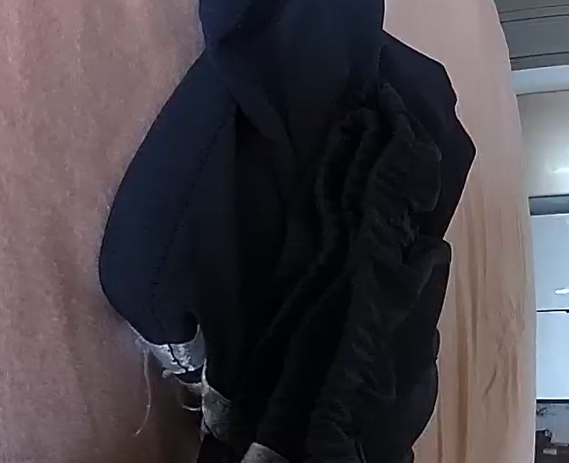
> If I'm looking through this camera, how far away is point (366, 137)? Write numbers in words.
six inches
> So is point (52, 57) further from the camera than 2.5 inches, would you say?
yes
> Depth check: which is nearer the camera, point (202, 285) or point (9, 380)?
point (9, 380)
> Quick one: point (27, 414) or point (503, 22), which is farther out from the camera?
point (503, 22)
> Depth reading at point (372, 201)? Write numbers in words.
five inches
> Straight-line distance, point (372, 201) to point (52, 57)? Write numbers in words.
three inches
